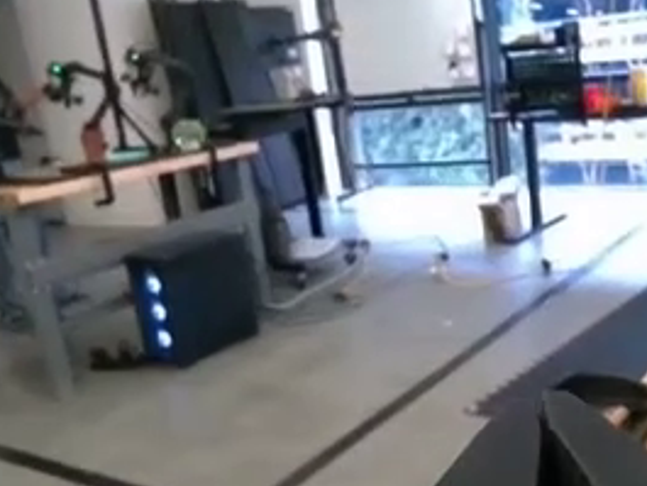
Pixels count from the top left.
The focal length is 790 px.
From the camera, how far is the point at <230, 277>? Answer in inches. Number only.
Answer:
139.5
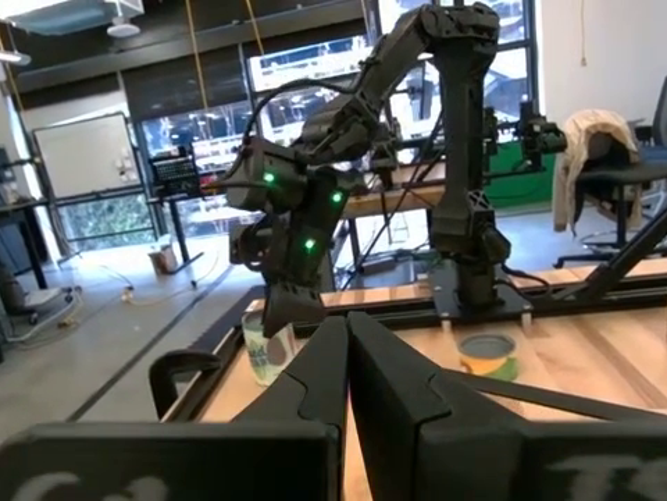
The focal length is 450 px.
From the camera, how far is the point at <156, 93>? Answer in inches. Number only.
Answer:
180.4
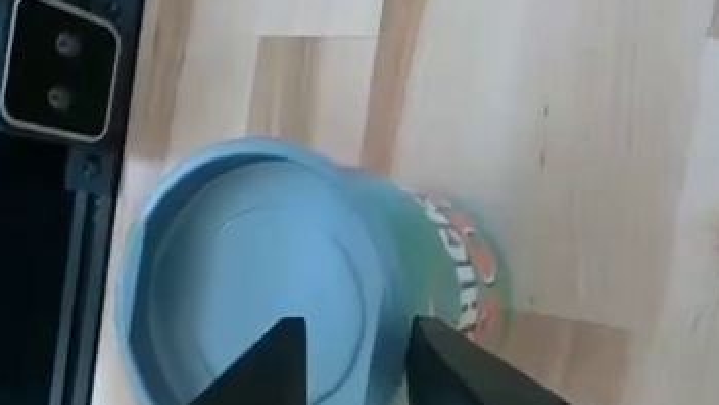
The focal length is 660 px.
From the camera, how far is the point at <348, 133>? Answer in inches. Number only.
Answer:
8.3
